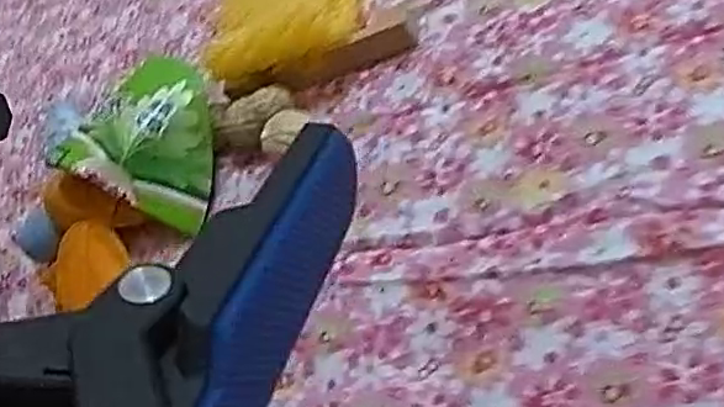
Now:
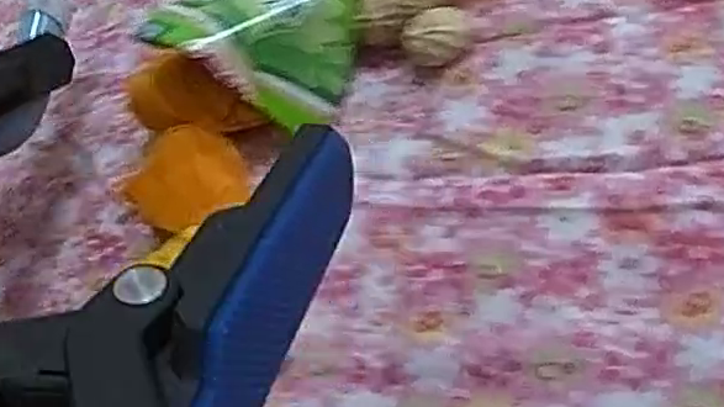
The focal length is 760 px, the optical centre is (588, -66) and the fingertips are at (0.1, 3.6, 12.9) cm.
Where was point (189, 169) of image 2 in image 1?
[87, 258]
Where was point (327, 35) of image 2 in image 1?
[188, 142]
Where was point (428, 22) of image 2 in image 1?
[276, 125]
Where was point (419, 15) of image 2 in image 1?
[270, 118]
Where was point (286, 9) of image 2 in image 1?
[149, 124]
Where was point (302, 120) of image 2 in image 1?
[181, 215]
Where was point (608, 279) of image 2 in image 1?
[415, 341]
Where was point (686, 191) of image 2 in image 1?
[477, 263]
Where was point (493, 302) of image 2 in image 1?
[328, 363]
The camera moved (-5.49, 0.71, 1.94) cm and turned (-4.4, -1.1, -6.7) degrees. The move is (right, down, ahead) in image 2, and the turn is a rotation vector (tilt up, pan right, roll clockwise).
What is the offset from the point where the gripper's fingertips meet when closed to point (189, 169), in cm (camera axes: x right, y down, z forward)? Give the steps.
Same point in image 1: (87, 258)
Lens distortion: too large to triangulate
Depth by eye ≈ 18.2 cm
Right of the camera ≈ -11.0 cm
Down from the camera ≈ 6.5 cm
From the fingertips = (right, down, depth) - fingertips = (-11.0, 6.5, 18.2) - (0.1, 3.6, 12.9) = (-11.1, 2.9, 5.3) cm
Between the fingers? no
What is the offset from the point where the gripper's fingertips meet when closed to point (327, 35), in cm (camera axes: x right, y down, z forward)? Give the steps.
Same point in image 1: (188, 142)
Lens distortion: too large to triangulate
Depth by eye ≈ 20.8 cm
Right of the camera ≈ -7.5 cm
Down from the camera ≈ 2.9 cm
From the fingertips = (right, down, depth) - fingertips = (-7.5, 2.9, 20.8) - (0.1, 3.6, 12.9) = (-7.6, -0.7, 7.9) cm
Between the fingers? no
